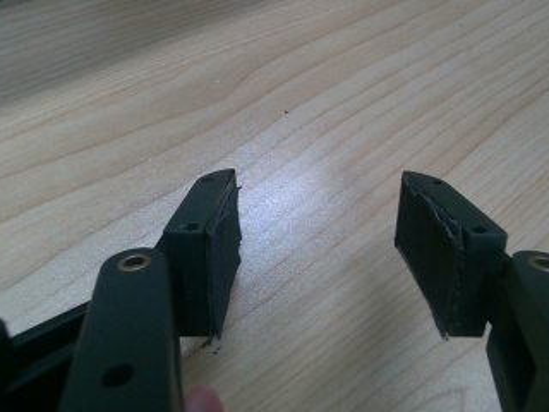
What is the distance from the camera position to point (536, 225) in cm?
13.2

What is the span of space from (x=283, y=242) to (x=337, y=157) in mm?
38

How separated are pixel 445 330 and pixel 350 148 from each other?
74 millimetres

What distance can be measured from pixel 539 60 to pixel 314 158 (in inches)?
5.10

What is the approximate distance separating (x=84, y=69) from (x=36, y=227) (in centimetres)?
5.9

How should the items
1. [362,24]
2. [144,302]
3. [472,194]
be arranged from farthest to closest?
[362,24] > [472,194] > [144,302]

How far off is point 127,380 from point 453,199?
0.240ft

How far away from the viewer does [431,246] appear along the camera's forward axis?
0.084 metres

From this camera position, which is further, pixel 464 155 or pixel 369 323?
pixel 464 155

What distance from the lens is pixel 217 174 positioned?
3.84 inches

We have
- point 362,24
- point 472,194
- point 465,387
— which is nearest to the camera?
point 465,387

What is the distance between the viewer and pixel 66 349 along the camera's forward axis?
0.066 meters

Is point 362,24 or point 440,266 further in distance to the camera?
point 362,24

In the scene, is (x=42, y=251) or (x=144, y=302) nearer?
(x=144, y=302)

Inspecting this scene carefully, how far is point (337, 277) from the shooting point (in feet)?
0.379

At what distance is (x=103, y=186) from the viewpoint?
0.386ft

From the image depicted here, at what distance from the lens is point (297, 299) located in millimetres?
111

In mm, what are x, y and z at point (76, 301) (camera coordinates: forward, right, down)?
(104, -54, 26)

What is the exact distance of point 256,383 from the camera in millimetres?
101

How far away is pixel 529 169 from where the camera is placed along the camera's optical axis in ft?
0.467

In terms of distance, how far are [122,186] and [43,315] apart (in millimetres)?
41

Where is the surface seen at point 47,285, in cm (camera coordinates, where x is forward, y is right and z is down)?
(10.4, -6.2, 2.2)

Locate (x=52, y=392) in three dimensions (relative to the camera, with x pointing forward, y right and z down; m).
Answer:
(0.062, -0.036, 0.030)
